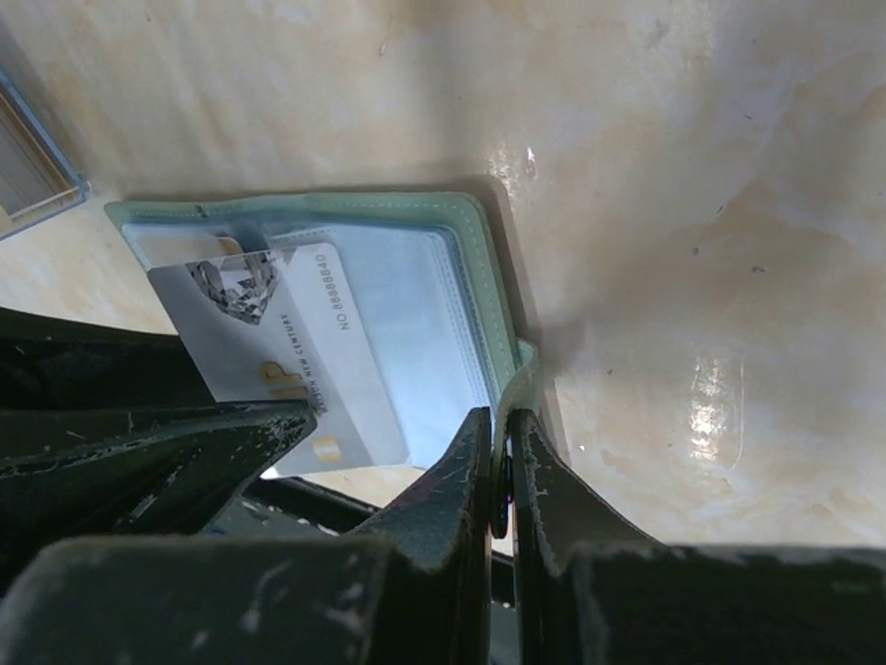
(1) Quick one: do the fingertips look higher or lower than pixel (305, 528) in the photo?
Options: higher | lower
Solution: higher
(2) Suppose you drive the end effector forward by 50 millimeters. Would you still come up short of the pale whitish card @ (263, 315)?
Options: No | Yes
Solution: No
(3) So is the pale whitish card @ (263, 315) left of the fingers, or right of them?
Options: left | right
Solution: left
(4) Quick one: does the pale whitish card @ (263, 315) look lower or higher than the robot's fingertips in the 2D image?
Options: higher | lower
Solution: higher
